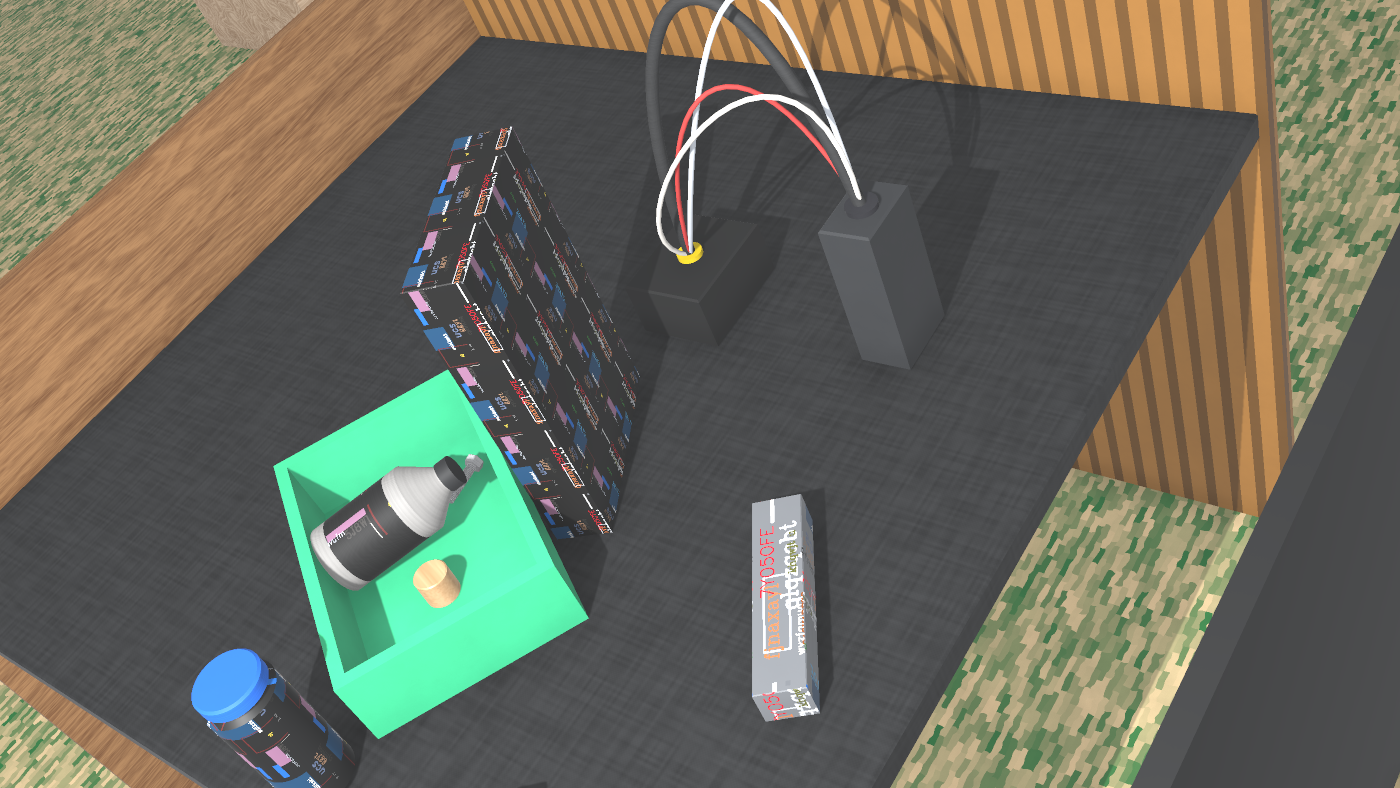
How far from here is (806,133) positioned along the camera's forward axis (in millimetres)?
1171

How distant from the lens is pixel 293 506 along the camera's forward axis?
130.0 cm

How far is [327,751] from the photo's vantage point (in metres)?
1.128

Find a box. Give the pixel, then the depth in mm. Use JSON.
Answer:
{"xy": [784, 610], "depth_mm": 1088}

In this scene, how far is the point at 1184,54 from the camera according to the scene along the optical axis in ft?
4.426

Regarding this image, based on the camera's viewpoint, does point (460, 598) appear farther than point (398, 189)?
No

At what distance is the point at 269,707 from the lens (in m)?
1.069

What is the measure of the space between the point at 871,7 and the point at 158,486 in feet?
3.013

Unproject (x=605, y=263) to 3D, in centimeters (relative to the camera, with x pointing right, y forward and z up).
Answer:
(-10.1, 152.5, 14.0)

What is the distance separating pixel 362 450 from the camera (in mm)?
1365

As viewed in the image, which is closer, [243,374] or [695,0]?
[695,0]

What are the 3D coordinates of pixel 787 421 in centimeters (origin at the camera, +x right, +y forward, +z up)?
(7.9, 127.7, -2.5)

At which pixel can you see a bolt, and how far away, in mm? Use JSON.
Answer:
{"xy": [469, 470], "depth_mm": 1350}

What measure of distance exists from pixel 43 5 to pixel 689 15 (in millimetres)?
3555

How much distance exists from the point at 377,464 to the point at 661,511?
1.018 ft

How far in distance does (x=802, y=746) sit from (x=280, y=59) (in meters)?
1.123

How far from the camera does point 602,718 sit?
3.677 feet

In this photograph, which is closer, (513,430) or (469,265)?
(469,265)

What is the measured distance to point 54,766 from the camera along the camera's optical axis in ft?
7.198
